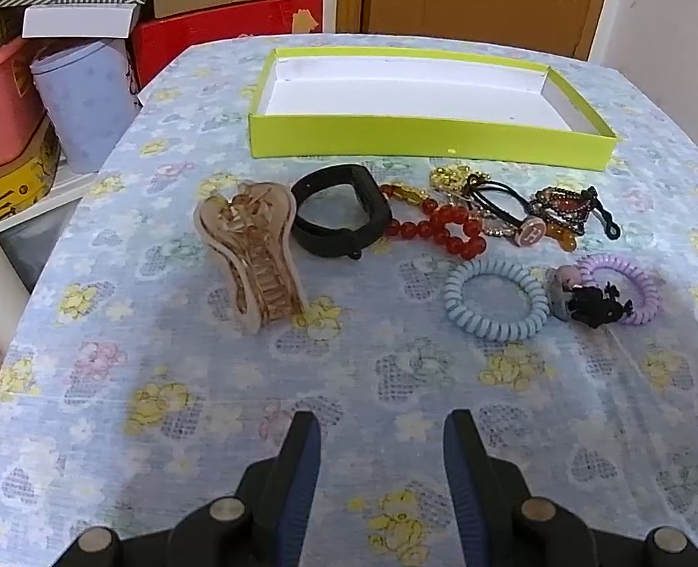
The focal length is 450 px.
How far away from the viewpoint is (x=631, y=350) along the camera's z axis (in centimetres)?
20.2

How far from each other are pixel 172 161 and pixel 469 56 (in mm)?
294

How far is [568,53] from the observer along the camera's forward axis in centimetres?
126.1

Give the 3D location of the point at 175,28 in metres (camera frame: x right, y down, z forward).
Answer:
(-0.342, -0.494, 0.727)

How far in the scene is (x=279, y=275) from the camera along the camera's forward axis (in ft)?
0.638

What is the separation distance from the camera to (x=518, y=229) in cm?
24.6

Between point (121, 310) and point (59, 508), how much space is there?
10.6cm

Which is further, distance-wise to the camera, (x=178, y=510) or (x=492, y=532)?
(x=178, y=510)

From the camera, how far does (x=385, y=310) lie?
0.714 ft

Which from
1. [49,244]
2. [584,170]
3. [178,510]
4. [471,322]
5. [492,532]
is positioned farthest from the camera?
[49,244]

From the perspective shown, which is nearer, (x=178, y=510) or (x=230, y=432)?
(x=178, y=510)

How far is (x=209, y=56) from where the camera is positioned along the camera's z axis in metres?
0.467

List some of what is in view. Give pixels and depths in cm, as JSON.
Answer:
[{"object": "yellow-green box", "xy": [431, 143], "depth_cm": 30.4}]

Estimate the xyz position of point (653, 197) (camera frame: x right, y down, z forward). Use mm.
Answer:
(246, -74, 301)

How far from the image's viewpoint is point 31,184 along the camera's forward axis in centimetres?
68.1

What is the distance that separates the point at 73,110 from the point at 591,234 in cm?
83.7

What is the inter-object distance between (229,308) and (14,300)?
2.557 feet

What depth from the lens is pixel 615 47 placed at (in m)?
1.236
